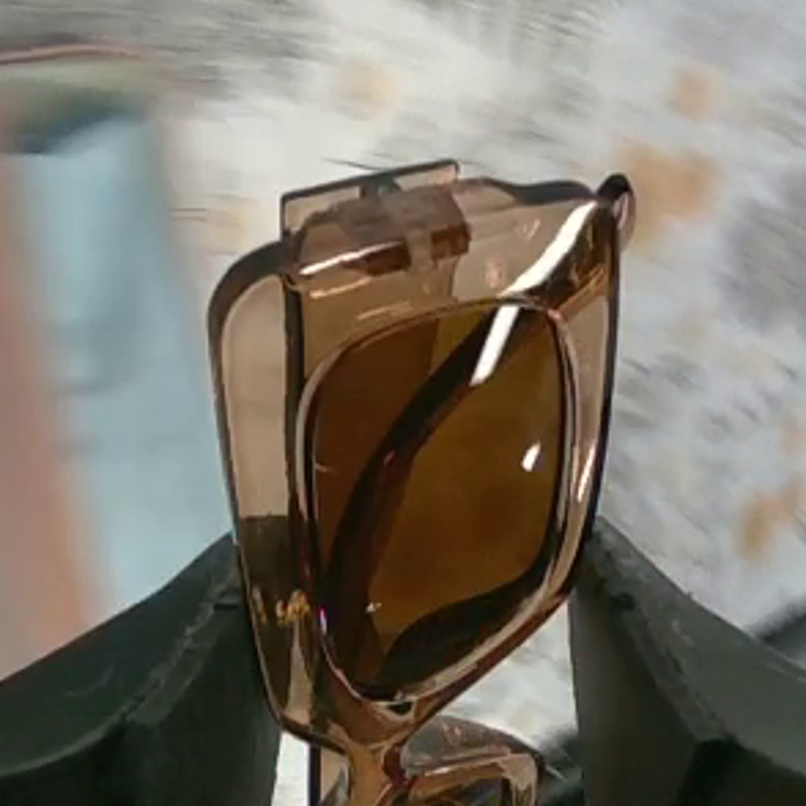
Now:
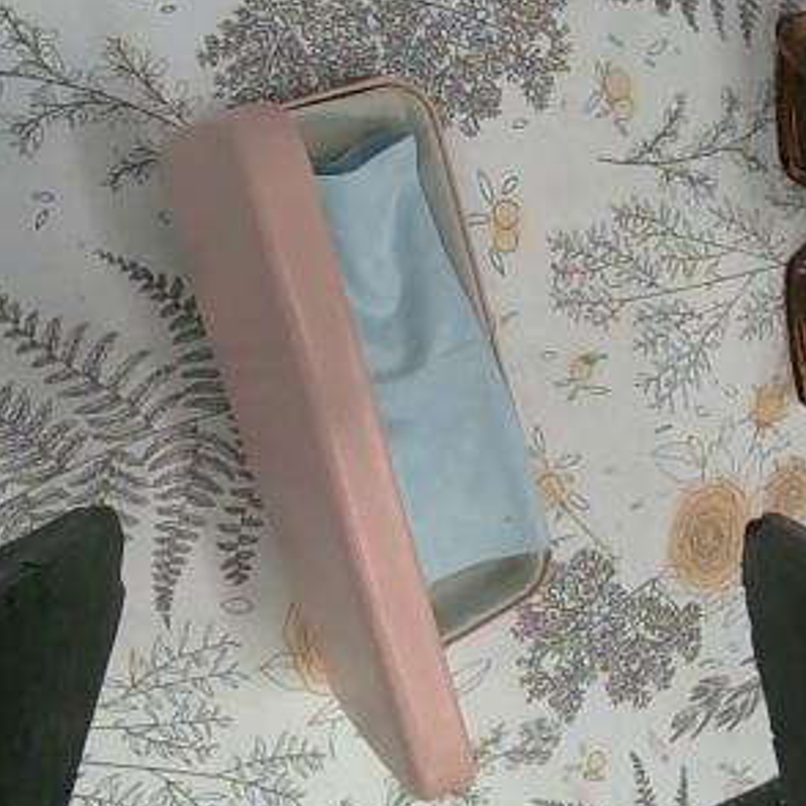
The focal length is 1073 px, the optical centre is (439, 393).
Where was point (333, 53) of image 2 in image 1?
[47, 1]
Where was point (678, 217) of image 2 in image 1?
hidden
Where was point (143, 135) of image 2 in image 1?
out of view
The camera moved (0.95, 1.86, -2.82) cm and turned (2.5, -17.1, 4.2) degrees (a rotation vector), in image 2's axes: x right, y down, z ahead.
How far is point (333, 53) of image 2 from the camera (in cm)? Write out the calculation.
In image 1: (47, 1)
Lens distortion: small
Corrected for the turn = (47, 1) rotated by (-2.5, 17.1, -4.2) degrees = (363, 92)
Parallax in y = 92 − 53 = 39 px
Pixels from centre = 92 − 393 = -301 px
Depth = (focal length × move down − pixels from centre × move ahead) / parallax = (1073 × 1.86 − (-301) × (-2.82)) / 39 = (1995.78 − 848.82) / 39 = 1146.96 / 39 = 29.4 cm
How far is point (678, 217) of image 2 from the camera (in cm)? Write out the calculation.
In image 1: hidden, so can't triangulate
Estimated depth ≈ 37.0 cm
